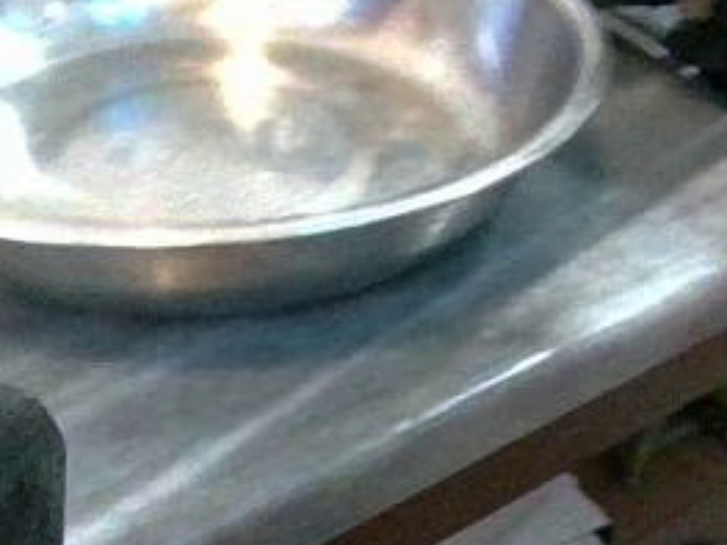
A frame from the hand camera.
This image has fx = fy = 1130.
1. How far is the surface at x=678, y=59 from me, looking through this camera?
11.0 in.
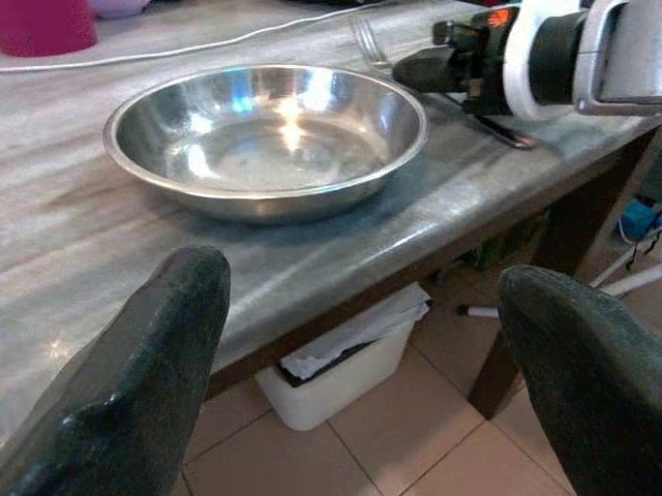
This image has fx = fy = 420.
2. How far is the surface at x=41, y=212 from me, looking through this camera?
7.9 in.
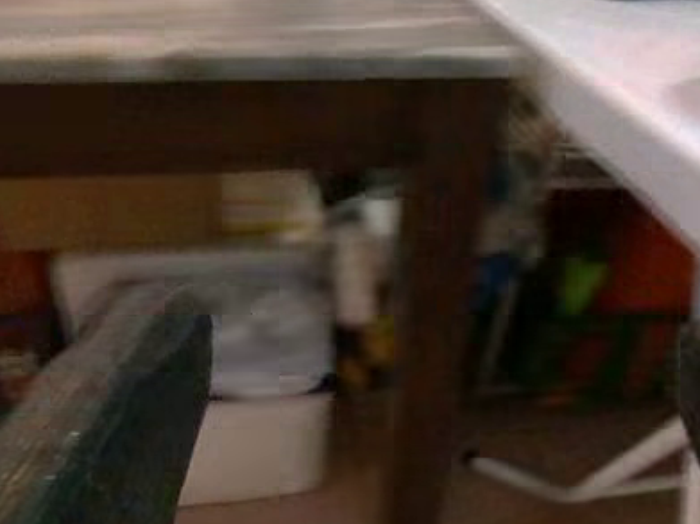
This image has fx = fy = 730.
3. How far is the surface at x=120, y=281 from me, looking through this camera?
40.8 in.
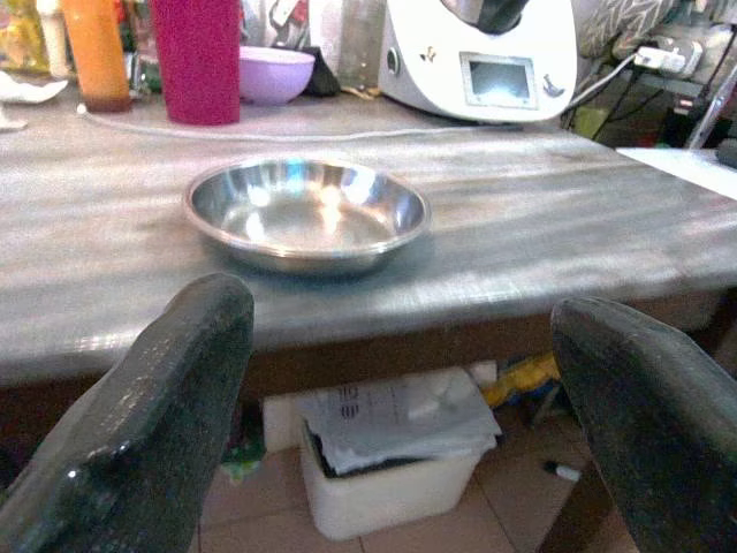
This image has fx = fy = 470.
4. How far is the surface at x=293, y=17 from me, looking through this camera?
28.3 in.
